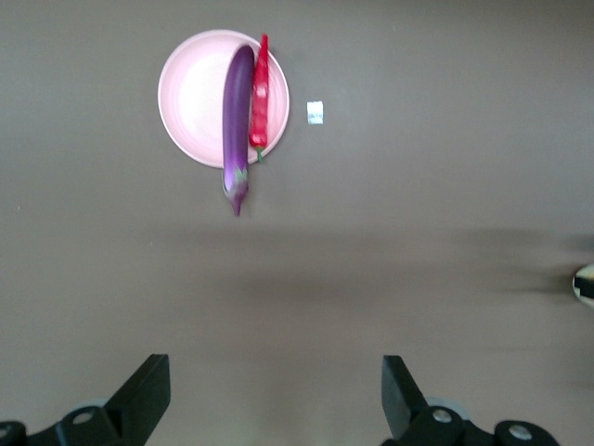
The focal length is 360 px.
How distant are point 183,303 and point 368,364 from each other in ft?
1.147

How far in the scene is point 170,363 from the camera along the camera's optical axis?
0.644 m

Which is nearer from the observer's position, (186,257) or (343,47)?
(343,47)

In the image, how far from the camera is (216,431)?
26.54 inches

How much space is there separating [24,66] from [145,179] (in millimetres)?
242

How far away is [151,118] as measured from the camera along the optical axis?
56.4 centimetres

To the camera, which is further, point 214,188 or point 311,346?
point 311,346

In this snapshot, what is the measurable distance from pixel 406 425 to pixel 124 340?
0.642m

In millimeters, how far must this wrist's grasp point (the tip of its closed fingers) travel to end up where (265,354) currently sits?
511

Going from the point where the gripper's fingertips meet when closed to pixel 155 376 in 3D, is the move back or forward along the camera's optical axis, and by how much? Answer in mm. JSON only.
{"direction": "back", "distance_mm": 28}

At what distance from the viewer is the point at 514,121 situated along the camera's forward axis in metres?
0.573

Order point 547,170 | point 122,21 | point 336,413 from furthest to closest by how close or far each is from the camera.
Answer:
point 336,413
point 547,170
point 122,21

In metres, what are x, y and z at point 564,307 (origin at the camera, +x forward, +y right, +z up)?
(0.636, 0.473, -0.143)

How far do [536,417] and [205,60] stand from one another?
0.865m

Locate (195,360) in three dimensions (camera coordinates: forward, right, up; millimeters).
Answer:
(645, -188, -241)

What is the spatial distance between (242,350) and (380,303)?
258mm

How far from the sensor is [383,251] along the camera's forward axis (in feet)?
2.005

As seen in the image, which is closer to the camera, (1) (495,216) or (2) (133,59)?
(2) (133,59)

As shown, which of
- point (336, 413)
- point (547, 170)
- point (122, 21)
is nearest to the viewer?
point (122, 21)

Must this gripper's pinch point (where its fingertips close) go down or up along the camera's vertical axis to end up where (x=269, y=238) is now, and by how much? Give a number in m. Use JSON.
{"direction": "up", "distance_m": 0.044}

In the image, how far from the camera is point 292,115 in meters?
0.568

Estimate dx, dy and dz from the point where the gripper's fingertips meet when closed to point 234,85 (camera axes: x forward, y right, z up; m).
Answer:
(0.344, -0.083, 0.264)

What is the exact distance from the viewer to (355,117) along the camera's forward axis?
569 mm

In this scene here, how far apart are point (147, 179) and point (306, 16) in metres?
0.357

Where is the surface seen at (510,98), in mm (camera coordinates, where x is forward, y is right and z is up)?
(566, 335, 205)

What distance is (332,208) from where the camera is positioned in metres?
0.596

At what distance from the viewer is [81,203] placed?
0.587 metres
